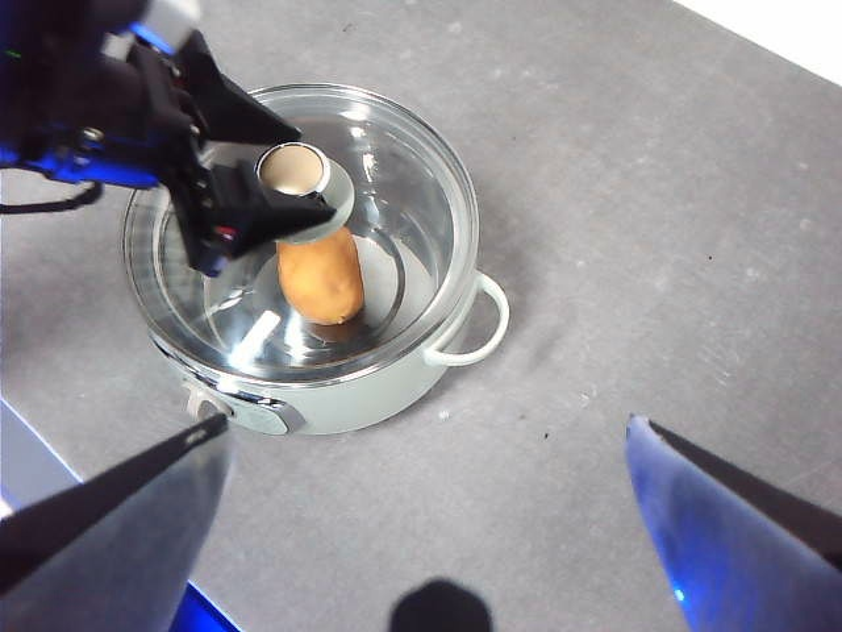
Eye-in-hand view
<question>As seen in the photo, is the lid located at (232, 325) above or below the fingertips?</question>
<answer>above</answer>
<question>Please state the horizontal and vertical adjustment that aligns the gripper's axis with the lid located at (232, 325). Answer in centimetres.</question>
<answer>left by 15.2 centimetres; down by 10.0 centimetres</answer>
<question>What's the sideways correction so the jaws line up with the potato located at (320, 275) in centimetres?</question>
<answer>left by 8.0 centimetres</answer>
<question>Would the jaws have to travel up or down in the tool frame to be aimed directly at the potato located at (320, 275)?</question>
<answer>down</answer>
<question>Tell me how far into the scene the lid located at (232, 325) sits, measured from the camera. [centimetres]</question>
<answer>45.5 centimetres</answer>
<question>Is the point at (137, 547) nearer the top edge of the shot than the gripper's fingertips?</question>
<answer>no</answer>
